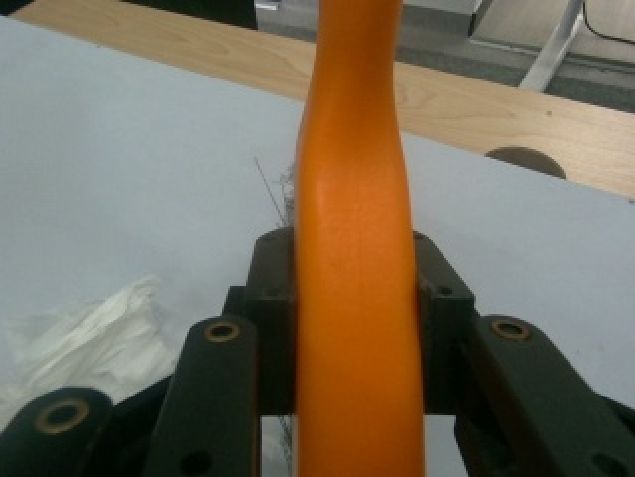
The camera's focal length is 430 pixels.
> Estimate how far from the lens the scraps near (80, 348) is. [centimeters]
Roughly 15.6 cm.
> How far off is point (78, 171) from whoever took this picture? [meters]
Roughly 0.264 m.
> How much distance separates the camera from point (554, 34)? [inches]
Roughly 55.8 in.
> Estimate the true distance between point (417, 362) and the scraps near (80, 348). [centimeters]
Roughly 13.3 cm.
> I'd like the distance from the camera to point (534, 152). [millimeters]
Roughly 272 mm.
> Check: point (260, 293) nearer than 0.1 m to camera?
Yes.
